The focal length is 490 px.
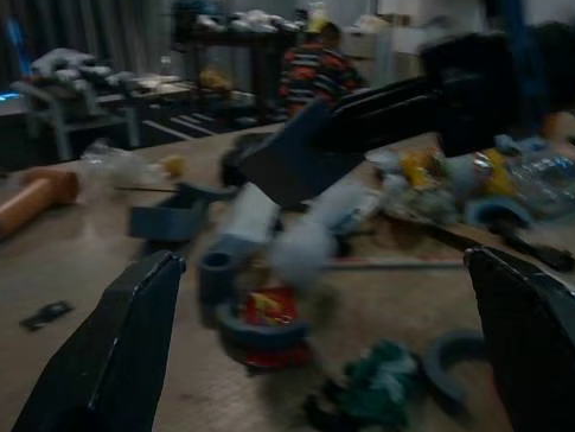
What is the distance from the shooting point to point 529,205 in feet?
1.58

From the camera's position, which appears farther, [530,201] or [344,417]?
[530,201]

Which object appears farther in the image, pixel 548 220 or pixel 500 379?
pixel 548 220

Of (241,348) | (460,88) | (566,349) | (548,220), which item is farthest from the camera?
(548,220)

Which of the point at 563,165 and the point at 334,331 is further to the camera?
the point at 563,165

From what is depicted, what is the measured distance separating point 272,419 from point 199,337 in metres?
0.09

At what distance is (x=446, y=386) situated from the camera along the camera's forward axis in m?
0.27

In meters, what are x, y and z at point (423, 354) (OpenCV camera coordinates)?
(0.081, 0.082, 0.291)

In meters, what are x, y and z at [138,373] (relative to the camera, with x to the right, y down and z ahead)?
(-0.024, 0.026, 0.080)

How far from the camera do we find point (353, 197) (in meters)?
0.46

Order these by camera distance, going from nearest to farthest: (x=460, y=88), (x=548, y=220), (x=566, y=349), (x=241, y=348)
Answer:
(x=566, y=349) → (x=460, y=88) → (x=241, y=348) → (x=548, y=220)

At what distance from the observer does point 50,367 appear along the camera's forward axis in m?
0.07

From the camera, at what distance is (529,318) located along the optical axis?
8.3 cm

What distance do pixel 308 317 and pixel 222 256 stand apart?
0.08 metres

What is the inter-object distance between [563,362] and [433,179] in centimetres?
43.2

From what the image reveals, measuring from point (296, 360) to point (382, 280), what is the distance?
11.2 cm

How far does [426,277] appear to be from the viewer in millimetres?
384

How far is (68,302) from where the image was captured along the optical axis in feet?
1.19

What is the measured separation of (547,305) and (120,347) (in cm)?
6.9

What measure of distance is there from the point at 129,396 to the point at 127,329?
0.01 meters

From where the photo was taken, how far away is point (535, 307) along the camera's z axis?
3.22 inches

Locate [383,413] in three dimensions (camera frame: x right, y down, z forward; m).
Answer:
(0.050, 0.103, 0.255)

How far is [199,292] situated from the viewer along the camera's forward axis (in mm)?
360
